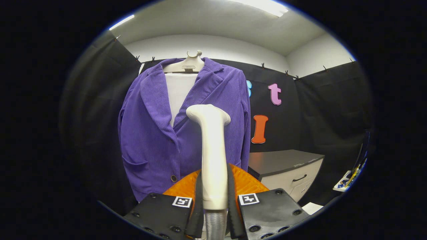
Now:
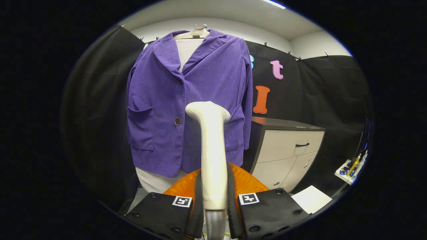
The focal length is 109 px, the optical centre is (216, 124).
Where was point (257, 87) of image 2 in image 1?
[254, 117]
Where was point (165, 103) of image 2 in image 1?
[160, 160]
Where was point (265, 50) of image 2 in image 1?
[262, 72]
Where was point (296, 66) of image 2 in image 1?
[294, 87]
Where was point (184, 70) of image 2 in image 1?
[175, 125]
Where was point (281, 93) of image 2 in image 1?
[279, 121]
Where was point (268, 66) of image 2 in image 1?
[266, 91]
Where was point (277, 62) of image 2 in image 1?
[275, 85]
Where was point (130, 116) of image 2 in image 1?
[126, 165]
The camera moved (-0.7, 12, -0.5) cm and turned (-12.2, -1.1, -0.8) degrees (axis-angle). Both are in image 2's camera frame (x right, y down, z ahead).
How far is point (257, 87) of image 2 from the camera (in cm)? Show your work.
Same point in image 1: (254, 117)
Lens distortion: too large to triangulate
Depth by eye ≈ 94.8 cm
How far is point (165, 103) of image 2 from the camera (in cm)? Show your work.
Same point in image 1: (160, 160)
Lens distortion: too large to triangulate
Depth by eye ≈ 28.1 cm
